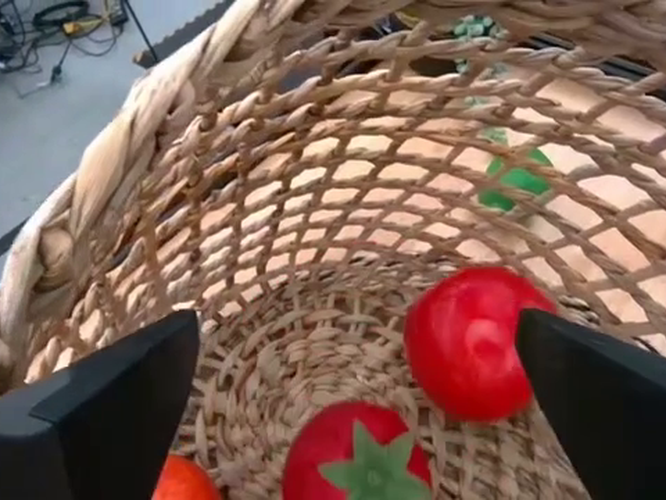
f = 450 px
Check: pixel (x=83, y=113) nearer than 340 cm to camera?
yep
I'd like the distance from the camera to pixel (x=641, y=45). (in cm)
12.1 cm
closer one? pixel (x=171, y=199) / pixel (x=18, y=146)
pixel (x=171, y=199)
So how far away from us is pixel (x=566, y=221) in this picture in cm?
22.8 cm
